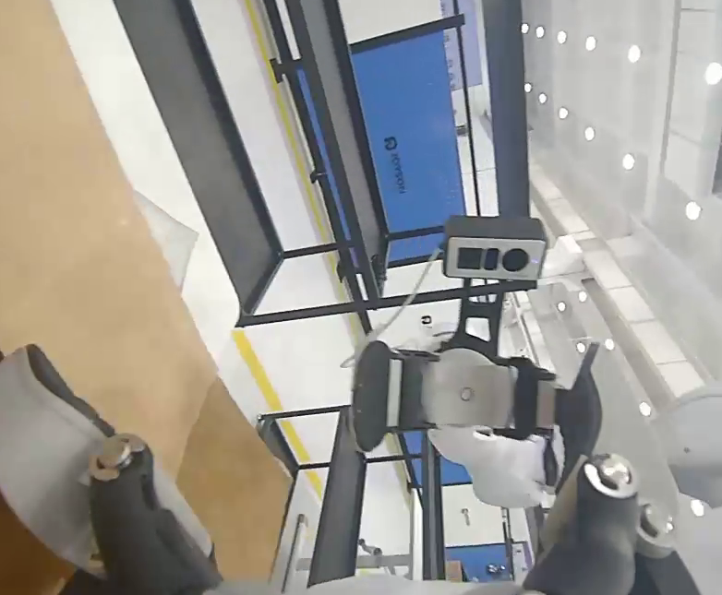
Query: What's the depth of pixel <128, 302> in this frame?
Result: 8.5 in.
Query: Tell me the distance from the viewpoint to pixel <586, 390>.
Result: 4.1 in.
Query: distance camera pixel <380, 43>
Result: 98.4 in.
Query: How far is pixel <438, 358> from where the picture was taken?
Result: 10.9 in.
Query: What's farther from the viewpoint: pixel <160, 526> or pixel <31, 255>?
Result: Pixel <31, 255>.
